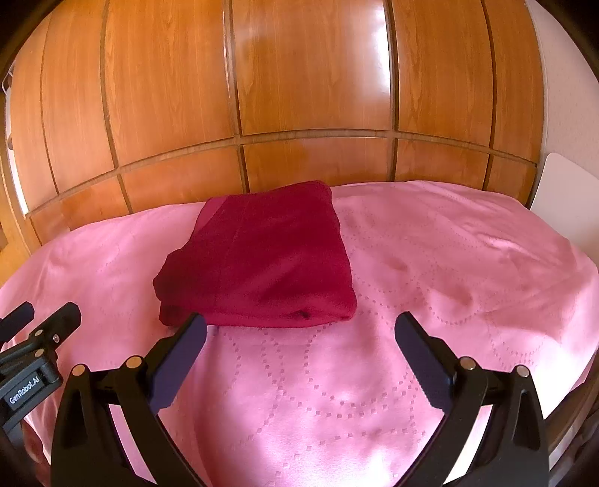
- Which has the larger depth value, the bedspread seen at (449, 281) or the folded dark red garment seen at (262, 259)?
- That would be the bedspread.
- Which has the larger depth value, the spot at pixel (145, 105) or the spot at pixel (283, 283)?
- That would be the spot at pixel (145, 105).
- Which has the larger depth value, the spot at pixel (191, 410) or the spot at pixel (261, 170)?
- That would be the spot at pixel (261, 170).
- Which has the larger depth value, the spot at pixel (391, 387) or the spot at pixel (337, 351)?
- That would be the spot at pixel (337, 351).
- If you measured straight from the folded dark red garment seen at (262, 259) to the spot at pixel (164, 151) with a ruler, what would you get? Round it.
- Just about 49 centimetres.
